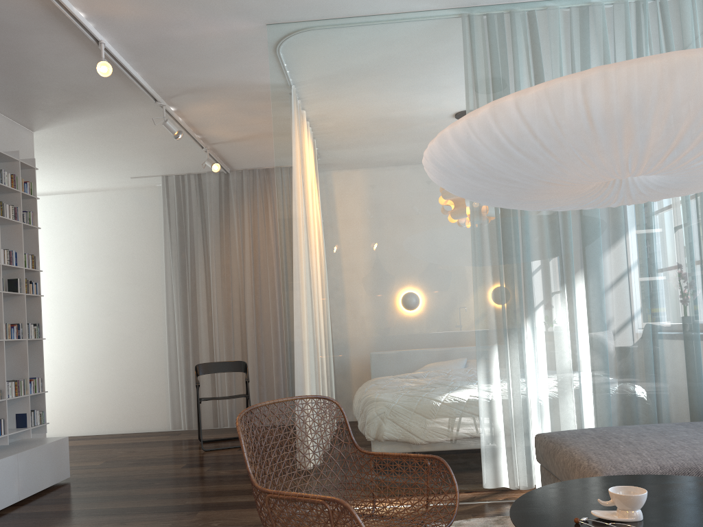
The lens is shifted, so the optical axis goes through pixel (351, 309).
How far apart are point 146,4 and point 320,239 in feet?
5.07

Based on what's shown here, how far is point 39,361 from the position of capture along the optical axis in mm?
4541

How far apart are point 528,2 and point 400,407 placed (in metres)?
2.40

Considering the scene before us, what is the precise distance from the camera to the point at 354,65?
3469 millimetres

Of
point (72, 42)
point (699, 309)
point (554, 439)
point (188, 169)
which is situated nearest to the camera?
point (554, 439)

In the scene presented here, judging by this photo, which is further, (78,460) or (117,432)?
(117,432)

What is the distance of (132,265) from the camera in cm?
687

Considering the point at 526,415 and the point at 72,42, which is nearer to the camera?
the point at 526,415

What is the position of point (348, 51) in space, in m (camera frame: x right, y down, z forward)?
(-0.02, -1.47, 3.47)

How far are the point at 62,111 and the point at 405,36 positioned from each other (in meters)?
2.75

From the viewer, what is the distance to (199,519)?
3.37 m

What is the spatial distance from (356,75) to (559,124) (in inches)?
79.0

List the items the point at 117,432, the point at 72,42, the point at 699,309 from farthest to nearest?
the point at 117,432 → the point at 72,42 → the point at 699,309

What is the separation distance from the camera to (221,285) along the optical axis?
645 centimetres

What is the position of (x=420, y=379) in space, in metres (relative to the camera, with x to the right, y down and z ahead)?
(0.39, 0.39, 3.39)

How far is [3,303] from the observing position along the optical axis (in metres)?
4.37

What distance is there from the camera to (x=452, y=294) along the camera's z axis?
11.1ft

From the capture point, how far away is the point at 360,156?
11.3ft

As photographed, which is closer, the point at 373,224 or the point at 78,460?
the point at 373,224

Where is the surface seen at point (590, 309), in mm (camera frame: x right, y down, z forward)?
(1322, 4, 3354)

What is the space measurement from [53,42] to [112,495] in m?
2.85

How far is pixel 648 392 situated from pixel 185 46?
11.1 ft

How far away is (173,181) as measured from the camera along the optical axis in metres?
6.53
